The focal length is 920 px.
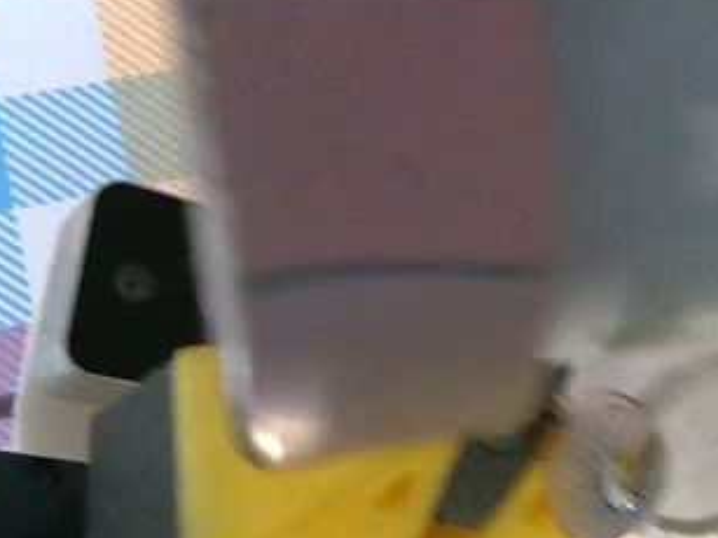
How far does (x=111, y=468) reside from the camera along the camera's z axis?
5.30 inches

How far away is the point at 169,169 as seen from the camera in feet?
2.421

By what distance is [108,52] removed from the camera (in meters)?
0.742

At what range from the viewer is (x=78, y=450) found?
0.171 m

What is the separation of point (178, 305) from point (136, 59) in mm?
605

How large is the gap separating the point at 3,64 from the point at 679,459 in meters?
0.668

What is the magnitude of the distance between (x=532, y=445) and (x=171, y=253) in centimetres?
9.6

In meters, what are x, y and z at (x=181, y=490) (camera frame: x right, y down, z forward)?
(-0.021, 0.026, 0.112)

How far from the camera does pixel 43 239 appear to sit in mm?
726

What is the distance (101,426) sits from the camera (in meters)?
0.142

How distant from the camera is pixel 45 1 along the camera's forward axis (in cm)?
74.1

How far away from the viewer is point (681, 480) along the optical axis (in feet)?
0.650

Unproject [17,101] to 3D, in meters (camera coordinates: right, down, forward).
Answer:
(-0.262, -0.130, 0.733)

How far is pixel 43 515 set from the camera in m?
0.151

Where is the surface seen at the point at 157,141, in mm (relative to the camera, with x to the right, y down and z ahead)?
(-157, -101, 739)
